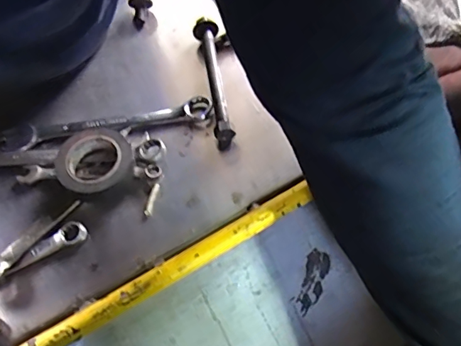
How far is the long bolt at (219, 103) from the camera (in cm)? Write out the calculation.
Edges: (202, 17), (229, 145)
True span ≈ 11.9 cm
Apparent span = √((229 - 202)² + (145 - 17)²) = 131 px
Focal length ≈ 470 px
Distance from the camera = focal length · true span / apparent span = 470 · 11.9 / 131 = 42.7 cm
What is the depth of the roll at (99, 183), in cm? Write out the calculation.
Edges: (54, 161), (133, 161)
True span ≈ 6.2 cm
Apparent span = 133 - 54 = 79 px
Distance from the camera = focal length · true span / apparent span = 470 · 6.2 / 79 = 36.9 cm
